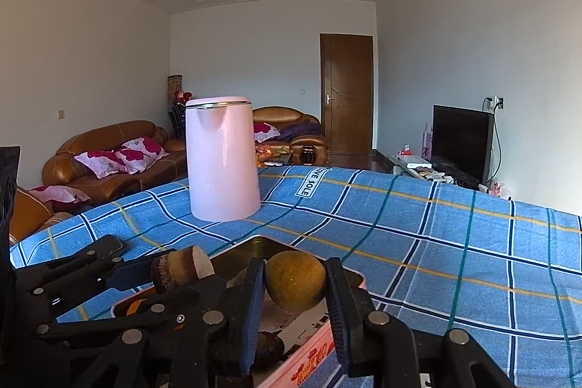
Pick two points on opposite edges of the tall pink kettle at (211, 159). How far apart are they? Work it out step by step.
Real size ~ 12.2 cm
Opposite edges: (187, 162), (255, 156)
Size in the image = sqrt((255 - 187)**2 + (162 - 156)**2) = 68 px
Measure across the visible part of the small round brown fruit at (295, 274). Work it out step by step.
Real size ~ 2.5 cm
Opposite edges: (295, 250), (295, 311)
Size in the image = 311 - 250 = 61 px
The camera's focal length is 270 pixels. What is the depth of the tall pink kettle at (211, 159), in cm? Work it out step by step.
Depth = focal length * real size / size in the image = 270 * 12.2 / 68 = 48.4 cm
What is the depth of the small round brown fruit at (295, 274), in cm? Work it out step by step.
Depth = focal length * real size / size in the image = 270 * 2.5 / 61 = 11.1 cm
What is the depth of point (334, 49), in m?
3.91
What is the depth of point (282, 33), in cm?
379.7
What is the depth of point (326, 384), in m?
0.17
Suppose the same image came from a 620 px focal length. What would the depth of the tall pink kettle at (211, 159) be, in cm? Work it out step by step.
Depth = focal length * real size / size in the image = 620 * 12.2 / 68 = 111.2 cm
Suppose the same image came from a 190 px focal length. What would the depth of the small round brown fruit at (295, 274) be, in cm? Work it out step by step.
Depth = focal length * real size / size in the image = 190 * 2.5 / 61 = 7.8 cm
